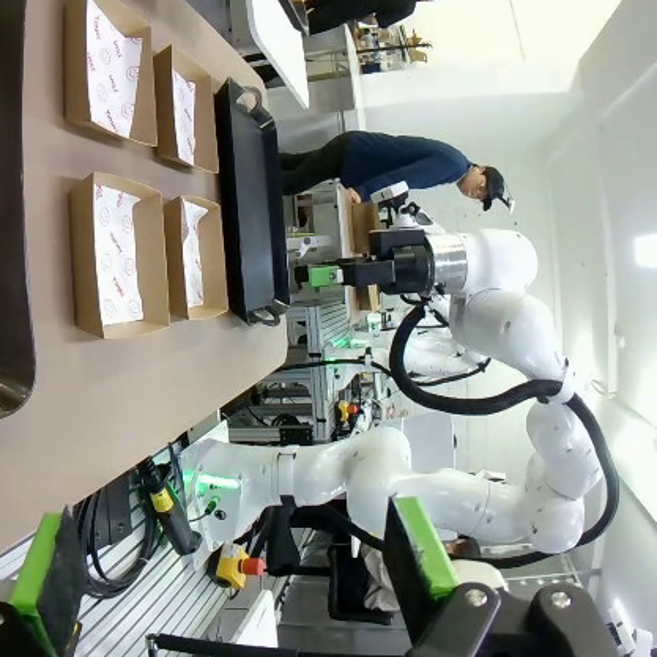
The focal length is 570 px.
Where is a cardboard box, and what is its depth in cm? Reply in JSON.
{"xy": [148, 211], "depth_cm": 59.0}
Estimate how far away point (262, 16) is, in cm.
125.7
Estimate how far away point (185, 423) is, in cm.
69.8
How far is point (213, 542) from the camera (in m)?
1.044
